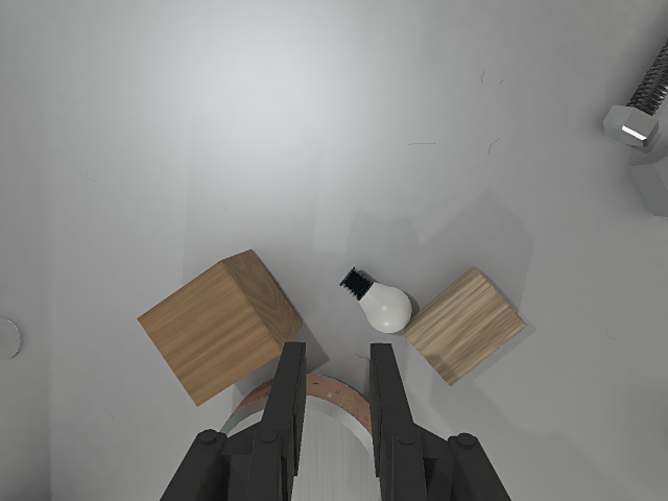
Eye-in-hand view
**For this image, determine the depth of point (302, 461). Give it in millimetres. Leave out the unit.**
229

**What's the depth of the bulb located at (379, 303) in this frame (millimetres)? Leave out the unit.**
232

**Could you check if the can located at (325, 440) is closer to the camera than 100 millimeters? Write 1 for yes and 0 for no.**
0

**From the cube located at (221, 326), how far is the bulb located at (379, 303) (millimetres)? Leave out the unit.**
70

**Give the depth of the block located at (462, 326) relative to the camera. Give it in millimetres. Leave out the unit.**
228

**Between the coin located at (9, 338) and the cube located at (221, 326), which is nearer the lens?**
cube

